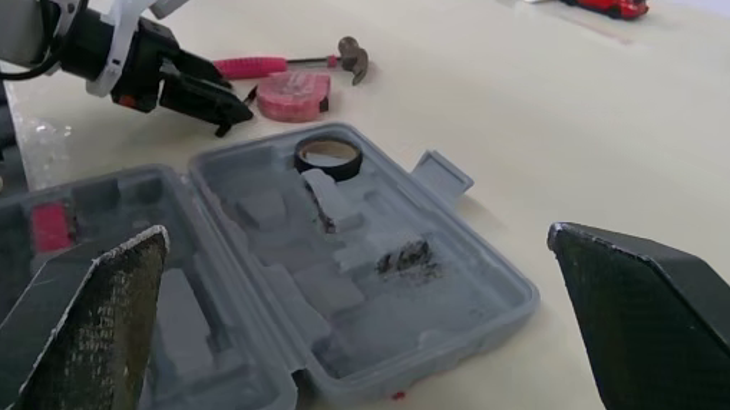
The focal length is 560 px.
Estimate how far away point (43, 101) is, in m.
0.462
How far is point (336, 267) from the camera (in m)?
0.293
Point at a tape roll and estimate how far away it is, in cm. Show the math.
Location: (336, 155)
Edge pixels: (296, 150), (361, 164)
Size in the image = √((361 - 296)² + (164 - 150)²) = 66 px
Actual size ≈ 4.5 cm
Distance from the camera = focal length · actual size / size in the image = 560 · 4.5 / 66 = 38.2 cm
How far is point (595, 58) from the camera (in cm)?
57.8
